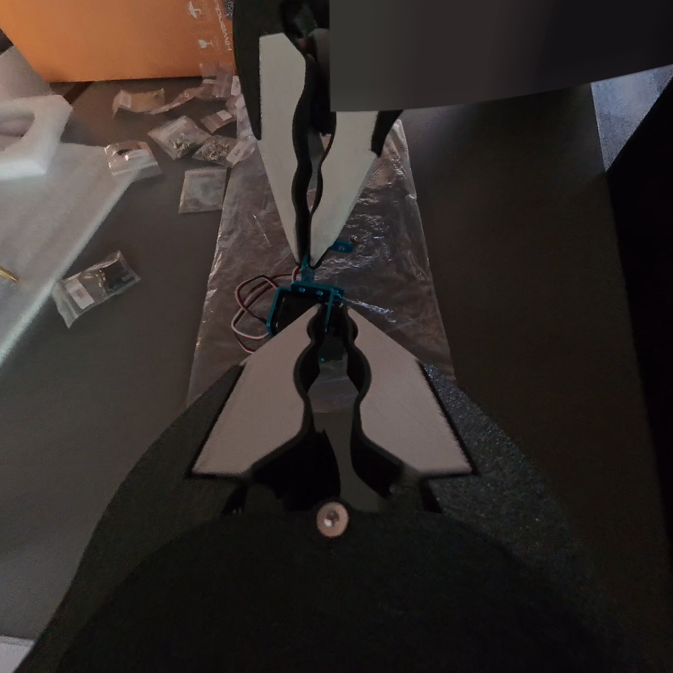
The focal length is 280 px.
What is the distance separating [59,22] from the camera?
0.996 feet

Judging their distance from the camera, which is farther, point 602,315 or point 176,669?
point 602,315

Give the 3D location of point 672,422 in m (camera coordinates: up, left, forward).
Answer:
(-0.048, -0.189, 0.159)

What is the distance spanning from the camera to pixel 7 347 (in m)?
0.207

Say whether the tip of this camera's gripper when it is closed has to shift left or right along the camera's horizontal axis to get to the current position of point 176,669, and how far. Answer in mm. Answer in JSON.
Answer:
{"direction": "left", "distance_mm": 21}

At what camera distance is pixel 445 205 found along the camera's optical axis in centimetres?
24.9

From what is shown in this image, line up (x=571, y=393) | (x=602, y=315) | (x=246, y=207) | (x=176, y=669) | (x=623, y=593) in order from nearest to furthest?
(x=176, y=669) < (x=623, y=593) < (x=571, y=393) < (x=602, y=315) < (x=246, y=207)

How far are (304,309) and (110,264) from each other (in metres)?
0.191

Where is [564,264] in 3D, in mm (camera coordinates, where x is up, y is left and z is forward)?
(56, -178, 220)

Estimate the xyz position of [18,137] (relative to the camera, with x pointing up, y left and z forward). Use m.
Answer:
(0.216, 0.345, 0.306)

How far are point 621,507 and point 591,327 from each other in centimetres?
11.1

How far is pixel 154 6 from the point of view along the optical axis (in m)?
0.290

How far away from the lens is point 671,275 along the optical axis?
0.178m

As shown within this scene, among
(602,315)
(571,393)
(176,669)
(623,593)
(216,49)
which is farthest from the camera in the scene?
(216,49)

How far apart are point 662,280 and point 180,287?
0.339 m

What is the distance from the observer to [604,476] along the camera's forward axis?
0.162 m

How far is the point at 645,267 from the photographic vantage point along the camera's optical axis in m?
0.198

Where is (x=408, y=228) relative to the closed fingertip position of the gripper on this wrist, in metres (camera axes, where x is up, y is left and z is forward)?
(0.078, -0.061, 0.088)

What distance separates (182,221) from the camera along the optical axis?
0.254 metres

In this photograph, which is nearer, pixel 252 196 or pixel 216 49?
pixel 252 196

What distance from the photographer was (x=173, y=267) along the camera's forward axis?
0.234 m

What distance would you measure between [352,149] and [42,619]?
284 mm

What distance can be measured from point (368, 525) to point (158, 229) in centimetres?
29.0

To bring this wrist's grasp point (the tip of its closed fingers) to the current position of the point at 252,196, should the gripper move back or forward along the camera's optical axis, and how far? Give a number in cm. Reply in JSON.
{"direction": "forward", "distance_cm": 10.8}

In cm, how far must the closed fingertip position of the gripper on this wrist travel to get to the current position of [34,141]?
36.4

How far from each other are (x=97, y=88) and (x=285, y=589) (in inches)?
21.27
